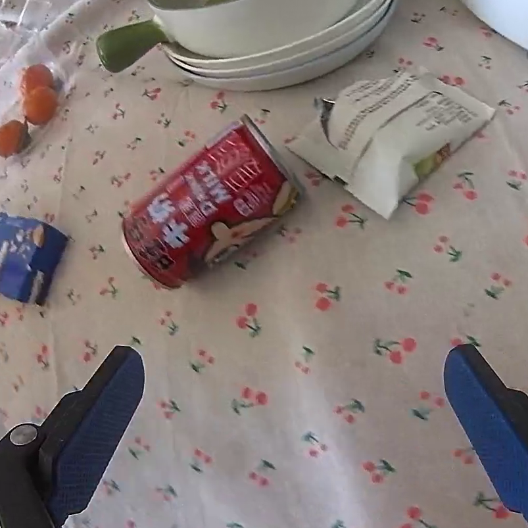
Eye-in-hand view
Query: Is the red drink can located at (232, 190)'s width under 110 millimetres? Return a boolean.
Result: true
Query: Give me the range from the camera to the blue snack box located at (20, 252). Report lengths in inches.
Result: That's 9.3 inches.
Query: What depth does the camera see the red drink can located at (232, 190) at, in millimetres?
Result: Looks like 177 millimetres.
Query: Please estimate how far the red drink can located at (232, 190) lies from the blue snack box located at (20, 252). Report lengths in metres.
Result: About 0.176 metres.
